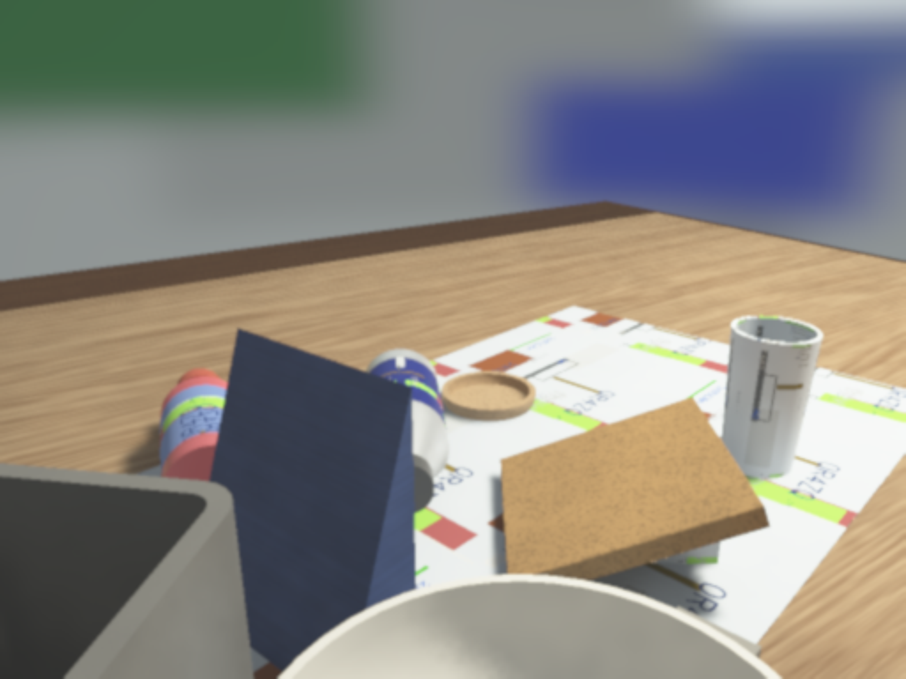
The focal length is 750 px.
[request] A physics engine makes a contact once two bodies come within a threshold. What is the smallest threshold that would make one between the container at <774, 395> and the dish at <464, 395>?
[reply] 12.9cm
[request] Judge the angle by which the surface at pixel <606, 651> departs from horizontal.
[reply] 73°
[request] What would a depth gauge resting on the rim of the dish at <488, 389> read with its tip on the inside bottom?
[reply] 0.8cm
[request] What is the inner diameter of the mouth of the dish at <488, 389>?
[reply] 6.0cm
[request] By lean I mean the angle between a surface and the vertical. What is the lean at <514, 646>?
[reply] 21°
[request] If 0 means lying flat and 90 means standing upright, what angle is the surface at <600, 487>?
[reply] 21°
